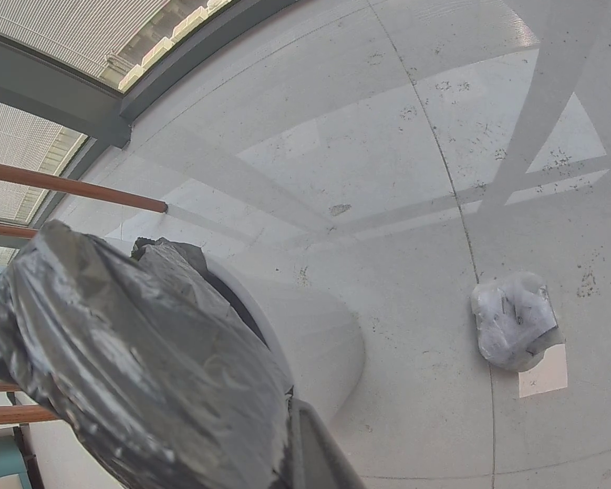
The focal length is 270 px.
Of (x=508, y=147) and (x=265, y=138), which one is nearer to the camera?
(x=508, y=147)

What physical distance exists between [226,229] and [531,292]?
1.492ft

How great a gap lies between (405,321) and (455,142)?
0.839 ft

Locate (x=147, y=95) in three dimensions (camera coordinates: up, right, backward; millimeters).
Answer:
(461, -469, -694)

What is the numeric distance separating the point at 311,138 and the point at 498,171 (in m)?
0.288

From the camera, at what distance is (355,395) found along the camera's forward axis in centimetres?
34.3

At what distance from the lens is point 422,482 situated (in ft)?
0.900

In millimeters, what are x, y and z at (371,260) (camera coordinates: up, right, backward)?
(-22, 91, -371)

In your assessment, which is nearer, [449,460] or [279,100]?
[449,460]

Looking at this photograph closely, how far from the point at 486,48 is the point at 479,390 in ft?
1.615

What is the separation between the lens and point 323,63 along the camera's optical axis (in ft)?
1.495

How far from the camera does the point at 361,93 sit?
41.7 centimetres

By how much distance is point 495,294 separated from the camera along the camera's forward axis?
10.42 inches

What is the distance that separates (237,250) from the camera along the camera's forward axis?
46.5 cm

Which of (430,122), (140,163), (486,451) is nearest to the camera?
(486,451)

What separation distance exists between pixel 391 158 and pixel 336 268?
0.179 meters

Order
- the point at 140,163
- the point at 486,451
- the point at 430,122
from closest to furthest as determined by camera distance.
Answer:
the point at 486,451 < the point at 430,122 < the point at 140,163

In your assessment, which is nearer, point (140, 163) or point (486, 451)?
point (486, 451)

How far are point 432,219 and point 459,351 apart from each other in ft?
0.565

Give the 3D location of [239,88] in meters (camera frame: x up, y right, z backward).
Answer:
(0.345, -0.140, -0.546)

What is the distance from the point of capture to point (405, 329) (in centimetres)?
33.5

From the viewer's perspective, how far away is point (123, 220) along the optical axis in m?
0.669

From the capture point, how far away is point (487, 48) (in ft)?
1.085
